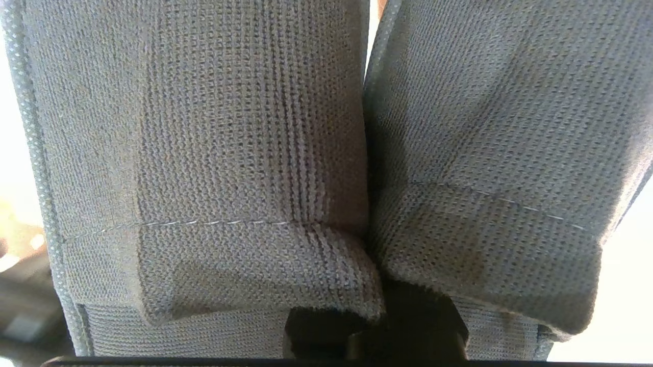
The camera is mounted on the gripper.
point (611, 335) distance to camera: 38.9 centimeters
